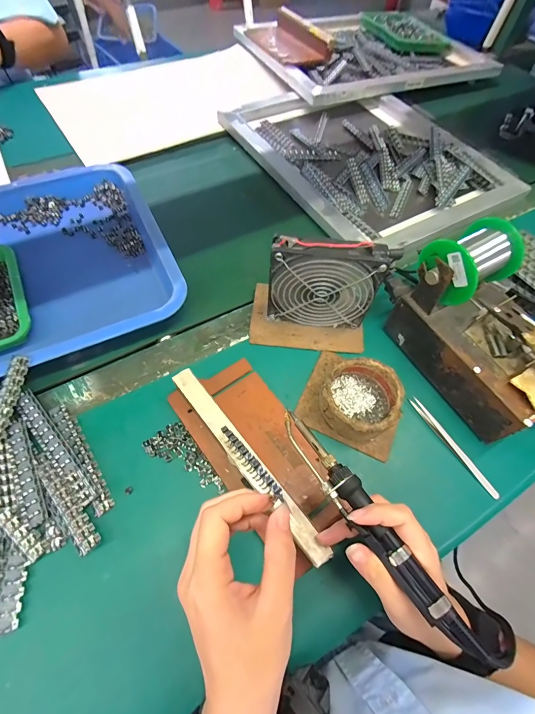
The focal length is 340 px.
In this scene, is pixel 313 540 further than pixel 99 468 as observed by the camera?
No

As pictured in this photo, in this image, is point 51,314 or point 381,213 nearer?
point 51,314

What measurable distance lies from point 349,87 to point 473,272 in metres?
0.595

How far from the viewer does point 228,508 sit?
21.1cm

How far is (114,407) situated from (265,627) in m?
0.271

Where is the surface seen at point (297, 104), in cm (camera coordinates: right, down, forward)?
(6.1, -51.5, 68.6)

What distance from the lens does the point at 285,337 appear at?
427 mm

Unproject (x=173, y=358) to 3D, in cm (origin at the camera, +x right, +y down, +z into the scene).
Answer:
(-11.4, 0.2, 41.0)

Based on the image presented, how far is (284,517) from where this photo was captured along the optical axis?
0.707ft

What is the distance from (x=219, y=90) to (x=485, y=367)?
81.6cm

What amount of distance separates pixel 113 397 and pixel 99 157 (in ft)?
1.610

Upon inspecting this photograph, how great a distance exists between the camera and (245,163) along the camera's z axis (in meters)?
0.616

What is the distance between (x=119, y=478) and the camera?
1.103ft

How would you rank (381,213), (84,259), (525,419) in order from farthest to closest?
(381,213) > (84,259) > (525,419)

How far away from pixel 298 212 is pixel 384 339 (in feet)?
0.870

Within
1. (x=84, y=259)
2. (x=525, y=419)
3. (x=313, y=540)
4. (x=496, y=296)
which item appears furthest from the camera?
(x=84, y=259)

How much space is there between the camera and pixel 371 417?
0.381 m

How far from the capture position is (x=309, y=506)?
1.081ft

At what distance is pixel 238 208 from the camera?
0.566 m

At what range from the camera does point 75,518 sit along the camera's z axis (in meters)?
0.306

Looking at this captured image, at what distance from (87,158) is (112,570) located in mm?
656

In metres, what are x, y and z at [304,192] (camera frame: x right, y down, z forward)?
(0.061, -0.268, 0.550)

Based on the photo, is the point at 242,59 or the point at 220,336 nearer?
the point at 220,336
